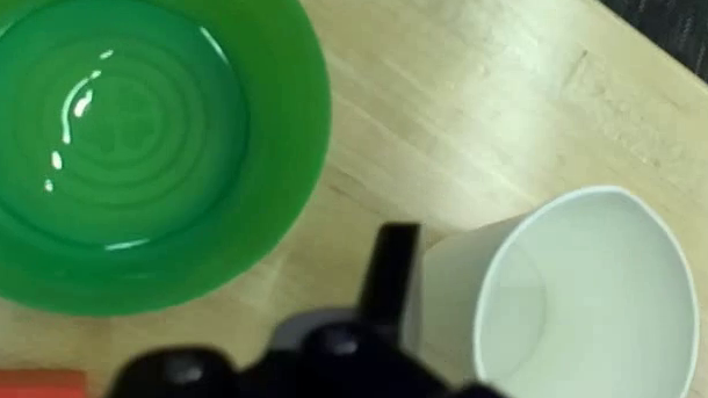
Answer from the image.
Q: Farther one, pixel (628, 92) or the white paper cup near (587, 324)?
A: pixel (628, 92)
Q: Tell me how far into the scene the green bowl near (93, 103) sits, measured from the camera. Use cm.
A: 29.5 cm
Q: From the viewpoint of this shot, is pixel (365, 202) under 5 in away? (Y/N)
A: N
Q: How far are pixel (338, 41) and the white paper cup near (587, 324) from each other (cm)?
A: 13.8 cm
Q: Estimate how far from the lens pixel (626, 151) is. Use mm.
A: 351 mm
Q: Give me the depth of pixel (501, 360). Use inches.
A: 12.6 in
